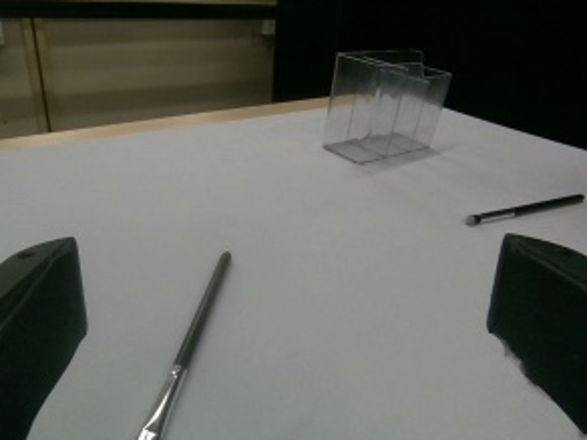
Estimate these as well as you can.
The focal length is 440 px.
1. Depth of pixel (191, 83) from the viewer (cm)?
Roughly 167 centimetres.
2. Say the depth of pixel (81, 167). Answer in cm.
38 centimetres from the camera.
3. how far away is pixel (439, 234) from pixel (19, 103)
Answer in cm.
That's roughly 139 centimetres.
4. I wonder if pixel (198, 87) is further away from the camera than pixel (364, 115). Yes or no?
yes
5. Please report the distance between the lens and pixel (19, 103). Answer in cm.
It's 128 centimetres away.
